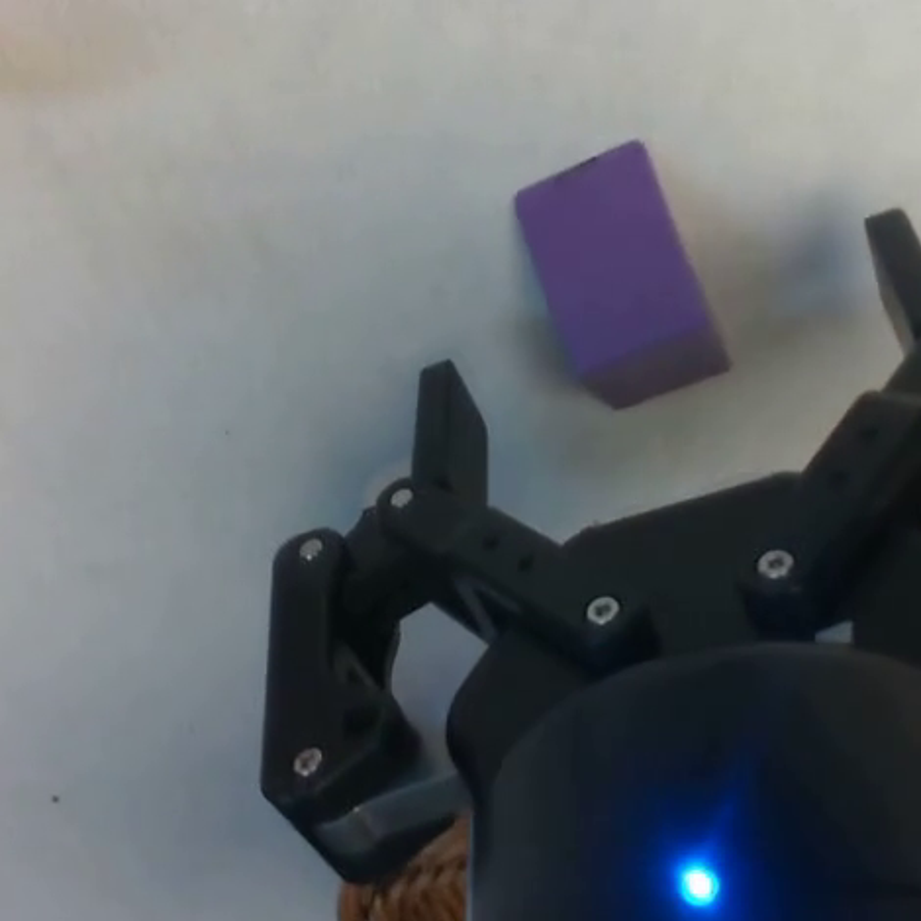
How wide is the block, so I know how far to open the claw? 1.1 inches.
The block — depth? 9.2 inches.
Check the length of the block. 2.1 inches.
